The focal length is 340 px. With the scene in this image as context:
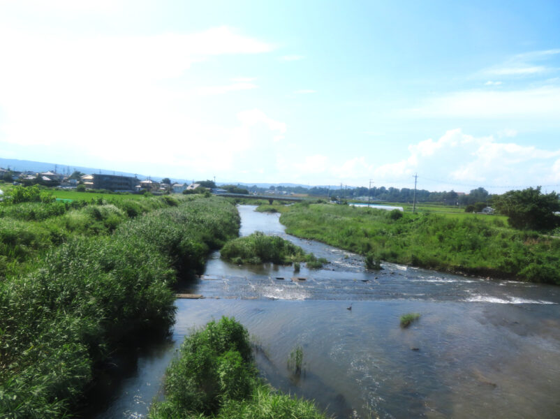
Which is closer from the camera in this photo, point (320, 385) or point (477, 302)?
point (320, 385)

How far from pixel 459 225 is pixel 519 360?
2139 cm

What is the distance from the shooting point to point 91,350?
958 cm

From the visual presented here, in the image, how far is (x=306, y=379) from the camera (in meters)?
11.0

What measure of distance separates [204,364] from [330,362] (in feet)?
16.5

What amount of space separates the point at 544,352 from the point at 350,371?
29.6 feet

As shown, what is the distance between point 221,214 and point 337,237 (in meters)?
14.3

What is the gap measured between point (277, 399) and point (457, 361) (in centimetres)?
874

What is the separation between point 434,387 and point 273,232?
1329 inches

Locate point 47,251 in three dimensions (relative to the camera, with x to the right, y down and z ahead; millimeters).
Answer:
(-9891, 1765, 14391)

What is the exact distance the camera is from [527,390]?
37.2 ft

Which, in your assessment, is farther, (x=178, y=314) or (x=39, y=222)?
(x=39, y=222)

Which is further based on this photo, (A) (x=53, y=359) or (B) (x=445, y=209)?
(B) (x=445, y=209)

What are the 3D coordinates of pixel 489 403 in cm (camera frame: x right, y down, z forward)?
(642, 597, 1040)

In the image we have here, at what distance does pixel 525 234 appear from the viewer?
1167 inches

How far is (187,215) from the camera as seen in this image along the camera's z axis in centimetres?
3250

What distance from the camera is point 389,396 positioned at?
10.5 meters

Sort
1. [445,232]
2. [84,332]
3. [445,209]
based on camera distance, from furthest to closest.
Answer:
1. [445,209]
2. [445,232]
3. [84,332]

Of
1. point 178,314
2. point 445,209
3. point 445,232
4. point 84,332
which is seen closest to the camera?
point 84,332

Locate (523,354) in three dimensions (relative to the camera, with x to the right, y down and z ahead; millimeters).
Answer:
(9915, 5904, 13805)

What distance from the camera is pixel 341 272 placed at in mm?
25562

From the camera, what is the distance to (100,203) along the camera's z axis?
31.4m

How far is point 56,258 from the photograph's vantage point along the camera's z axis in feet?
39.5
